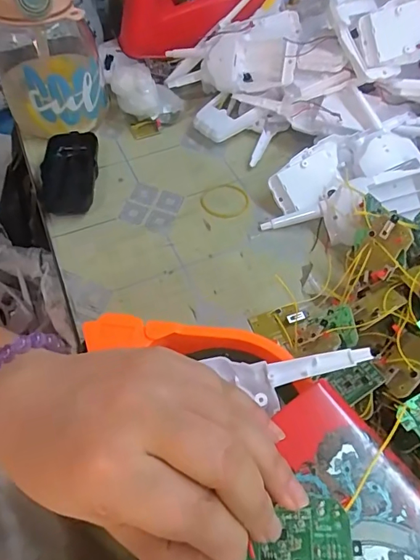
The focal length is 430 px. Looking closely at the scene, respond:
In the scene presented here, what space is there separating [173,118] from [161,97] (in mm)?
30

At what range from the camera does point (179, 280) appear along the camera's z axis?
0.384 meters

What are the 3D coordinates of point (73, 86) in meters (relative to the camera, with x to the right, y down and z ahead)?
(-0.147, -0.209, 0.452)

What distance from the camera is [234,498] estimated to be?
16.1cm

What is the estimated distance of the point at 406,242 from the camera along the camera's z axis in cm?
31.1

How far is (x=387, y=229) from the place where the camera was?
1.036ft

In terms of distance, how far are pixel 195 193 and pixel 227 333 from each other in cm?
22.0

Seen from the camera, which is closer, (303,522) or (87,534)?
(303,522)

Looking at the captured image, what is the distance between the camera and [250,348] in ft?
0.878

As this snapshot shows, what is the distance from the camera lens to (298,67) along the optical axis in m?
0.438

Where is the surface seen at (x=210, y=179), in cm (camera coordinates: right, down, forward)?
(0.1, -11.0, 45.8)

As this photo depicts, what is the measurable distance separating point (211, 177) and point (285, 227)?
0.106 meters

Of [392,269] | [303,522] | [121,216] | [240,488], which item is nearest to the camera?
[240,488]

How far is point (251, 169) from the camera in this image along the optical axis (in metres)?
0.459

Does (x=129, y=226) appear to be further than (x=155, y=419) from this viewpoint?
Yes

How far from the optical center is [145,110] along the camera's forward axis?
0.481 meters

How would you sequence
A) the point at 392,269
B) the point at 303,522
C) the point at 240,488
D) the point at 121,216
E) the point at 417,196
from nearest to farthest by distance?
the point at 240,488 → the point at 303,522 → the point at 392,269 → the point at 417,196 → the point at 121,216

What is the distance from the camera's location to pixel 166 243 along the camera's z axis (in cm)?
40.6

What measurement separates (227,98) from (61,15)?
0.197 meters

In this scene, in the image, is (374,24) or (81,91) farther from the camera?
(81,91)

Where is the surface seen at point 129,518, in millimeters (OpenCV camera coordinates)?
(-27, 81, 156)

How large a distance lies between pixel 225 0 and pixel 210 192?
0.872 ft

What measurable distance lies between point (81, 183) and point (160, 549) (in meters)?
0.353
